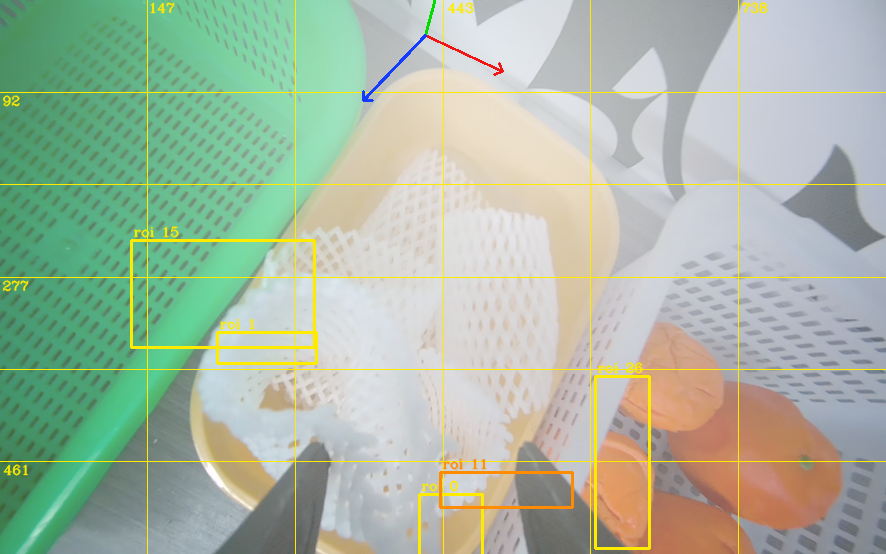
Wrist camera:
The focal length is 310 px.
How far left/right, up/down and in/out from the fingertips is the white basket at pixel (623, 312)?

9.2 centimeters right, 1.0 centimeters up, 6.2 centimeters forward.

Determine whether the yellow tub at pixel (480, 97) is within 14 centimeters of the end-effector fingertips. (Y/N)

N.

